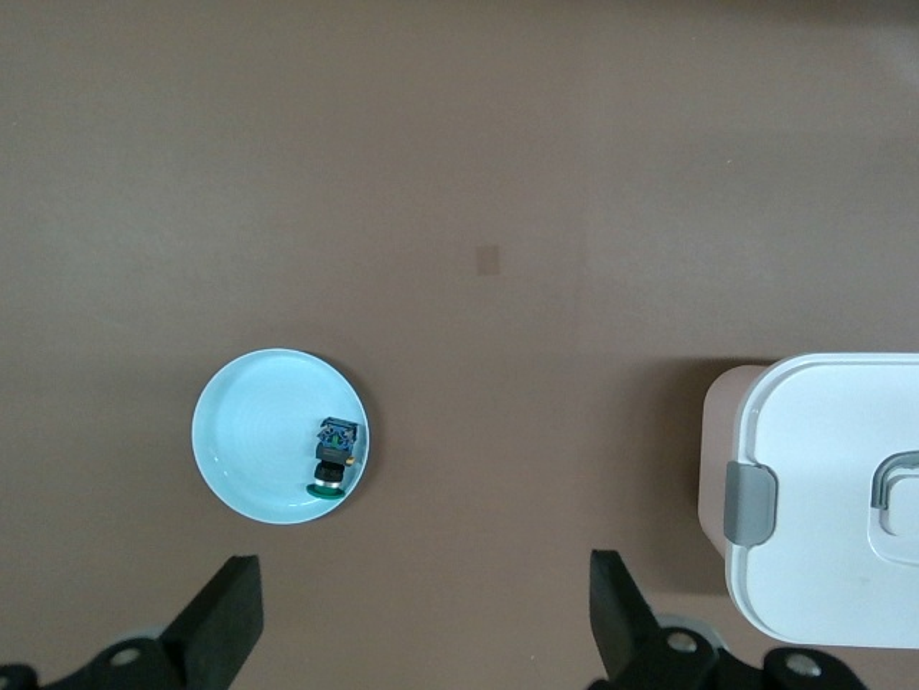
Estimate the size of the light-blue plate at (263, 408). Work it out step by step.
Actual span ≈ 18.3 cm
Opposite edges: (193, 437), (368, 437)
Apparent span = 368 - 193 = 175 px
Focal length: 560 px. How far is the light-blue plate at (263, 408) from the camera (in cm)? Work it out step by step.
Distance = focal length * actual span / apparent span = 560 * 18.3 / 175 = 58.6 cm
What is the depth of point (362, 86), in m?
0.563
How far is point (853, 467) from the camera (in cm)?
43.1
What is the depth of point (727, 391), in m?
0.498
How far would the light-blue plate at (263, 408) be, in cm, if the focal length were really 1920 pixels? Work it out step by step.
Distance = focal length * actual span / apparent span = 1920 * 18.3 / 175 = 200.8 cm
